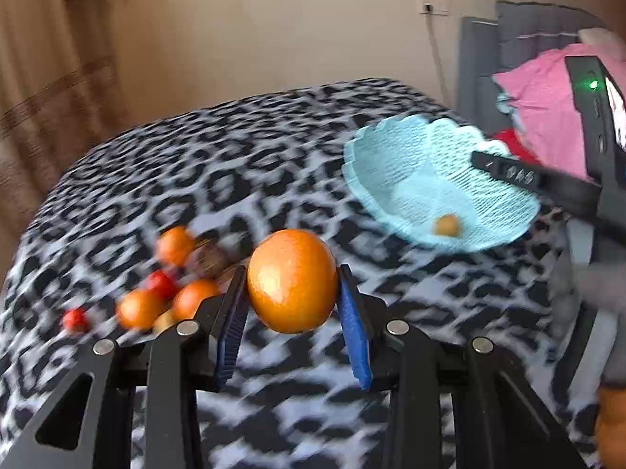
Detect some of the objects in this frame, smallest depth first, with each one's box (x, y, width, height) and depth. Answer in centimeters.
1. red cherry tomato: [62, 308, 28, 25]; 20.2 cm
2. red cherry tomato: [147, 270, 32, 32]; 23.2 cm
3. small brown fruit: [186, 240, 44, 40]; 24.5 cm
4. small brown fruit: [433, 214, 29, 24]; 24.7 cm
5. light blue plastic basket: [343, 116, 196, 136]; 34.3 cm

